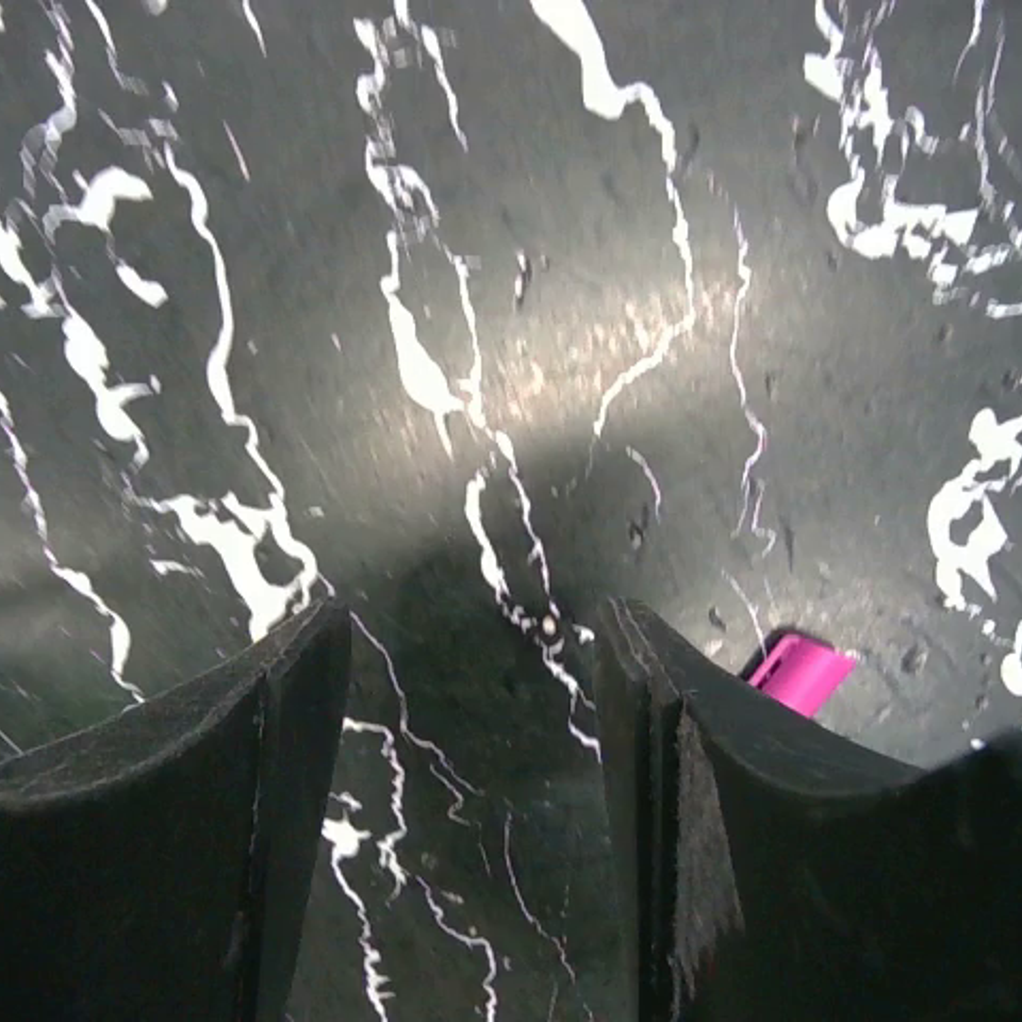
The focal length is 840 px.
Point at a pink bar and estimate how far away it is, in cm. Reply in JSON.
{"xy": [801, 671], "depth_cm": 17.6}
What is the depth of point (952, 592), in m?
0.183
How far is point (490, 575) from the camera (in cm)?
18.6
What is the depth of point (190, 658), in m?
0.190
